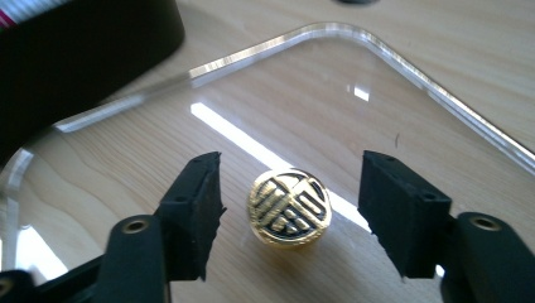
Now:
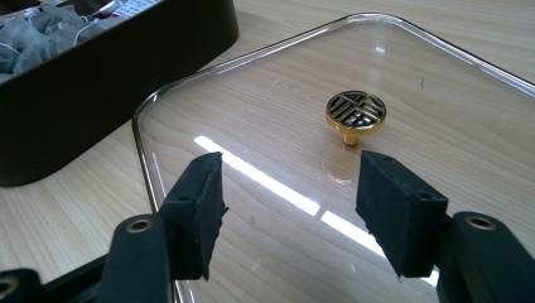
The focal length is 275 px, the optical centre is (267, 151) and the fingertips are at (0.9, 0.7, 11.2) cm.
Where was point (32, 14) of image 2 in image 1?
out of view
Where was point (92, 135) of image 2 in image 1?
out of view
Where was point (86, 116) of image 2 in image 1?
out of view
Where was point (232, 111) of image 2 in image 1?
[149, 161]
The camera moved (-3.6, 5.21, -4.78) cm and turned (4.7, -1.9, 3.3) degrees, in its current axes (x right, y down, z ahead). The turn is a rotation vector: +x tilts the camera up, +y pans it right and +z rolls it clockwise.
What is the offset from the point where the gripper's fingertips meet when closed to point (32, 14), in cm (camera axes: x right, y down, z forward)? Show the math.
Same point in image 1: out of view, so can't triangulate
Estimated depth ≈ 22.7 cm
Right of the camera = (x − centre x) × depth / focal length = (32 − 267) × 22.7 / 275 = -19.4 cm
Down from the camera = (y − centre y) × depth / focal length = (14 − 151) × 22.7 / 275 = -11.3 cm
Offset = (right, down, depth) − fingertips = (-19.4, -11.3, 22.7) − (0.9, 0.7, 11.2) = (-20.3, -12.0, 11.5) cm
Between the fingers? no
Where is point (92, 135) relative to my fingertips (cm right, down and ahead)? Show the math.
Same point in image 1: out of view, so can't triangulate
Estimated depth ≈ 19.7 cm
Right of the camera = (x − centre x) × depth / focal length = (92 − 267) × 19.7 / 275 = -12.5 cm
Down from the camera = (y − centre y) × depth / focal length = (135 − 151) × 19.7 / 275 = -1.1 cm
Offset = (right, down, depth) − fingertips = (-12.5, -1.1, 19.7) − (0.9, 0.7, 11.2) = (-13.4, -1.8, 8.5) cm
Between the fingers? no
